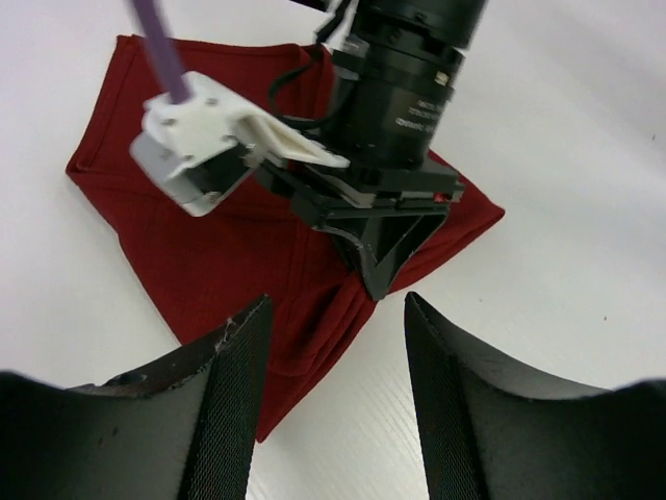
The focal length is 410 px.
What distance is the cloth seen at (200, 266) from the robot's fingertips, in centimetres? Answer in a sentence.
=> The gap from the gripper tips to the cloth seen at (200, 266) is around 16.9 centimetres.
